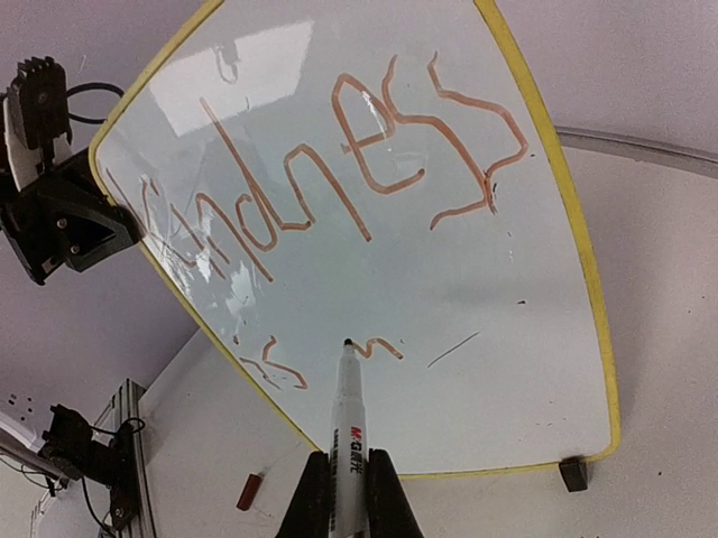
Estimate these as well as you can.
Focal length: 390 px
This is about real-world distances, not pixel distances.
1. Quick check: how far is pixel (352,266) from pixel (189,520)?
Approximately 41.5cm.
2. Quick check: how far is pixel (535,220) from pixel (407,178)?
Approximately 5.0cm.
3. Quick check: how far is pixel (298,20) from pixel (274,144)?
Approximately 5.0cm.
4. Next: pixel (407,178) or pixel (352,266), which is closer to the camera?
Pixel (407,178).
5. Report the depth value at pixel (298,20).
Approximately 11.7cm.
